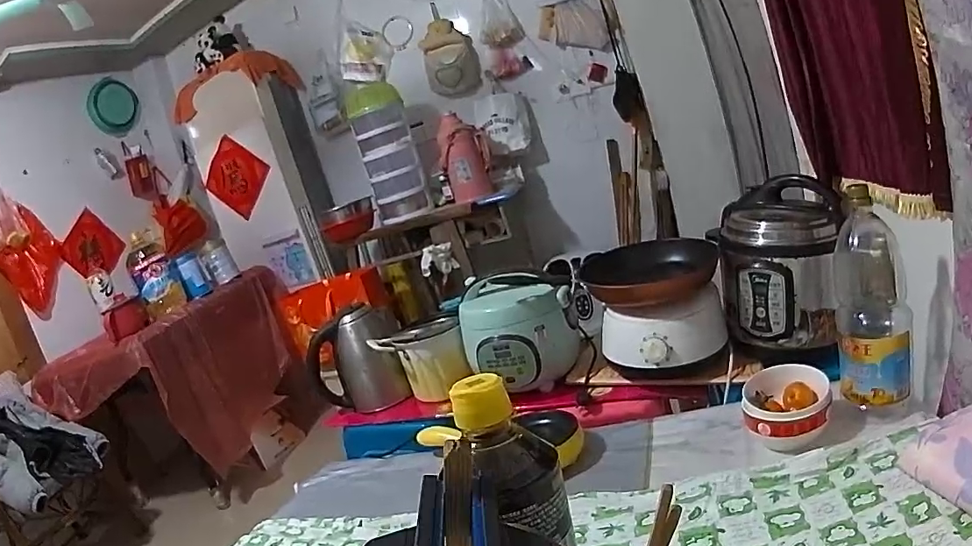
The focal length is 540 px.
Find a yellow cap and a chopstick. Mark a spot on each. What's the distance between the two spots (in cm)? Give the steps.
Yellow cap: at (480, 400), depth ~ 30.1 cm
Chopstick: at (665, 522), depth ~ 23.4 cm
Gap in the image plane ~ 10.1 cm
Depth gap = 30.1 - 23.4 = 6.7 cm
Total distance = sqrt(gap in the image plane**2 + depth gap**2) = sqrt(10.1**2 + 6.7**2) = 12.1 cm
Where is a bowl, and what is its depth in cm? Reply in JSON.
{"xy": [791, 431], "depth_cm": 53.8}
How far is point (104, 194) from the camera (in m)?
2.386
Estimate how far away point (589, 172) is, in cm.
227.4
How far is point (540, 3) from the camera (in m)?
1.974
